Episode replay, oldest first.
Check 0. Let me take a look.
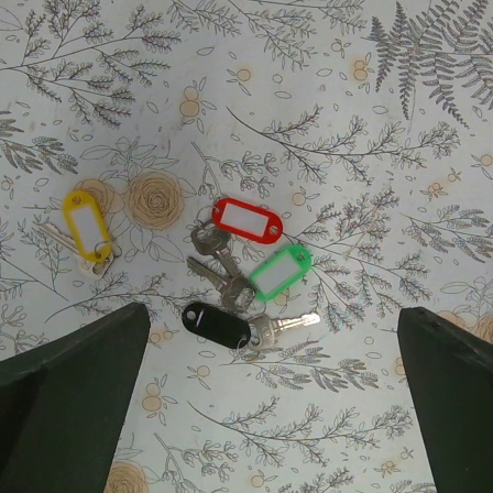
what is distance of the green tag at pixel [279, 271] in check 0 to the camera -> 0.292 metres
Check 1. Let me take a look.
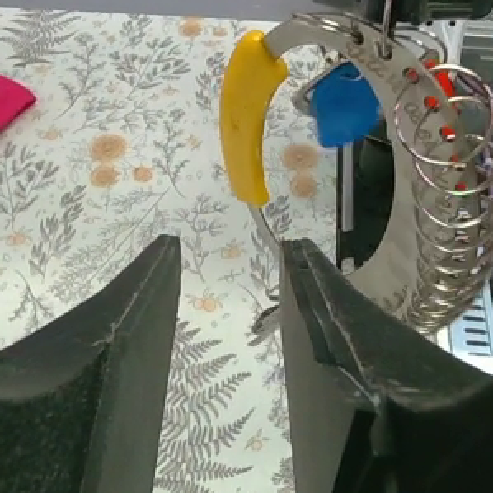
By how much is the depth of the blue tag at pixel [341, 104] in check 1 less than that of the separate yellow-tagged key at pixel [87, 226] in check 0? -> 0.130 metres
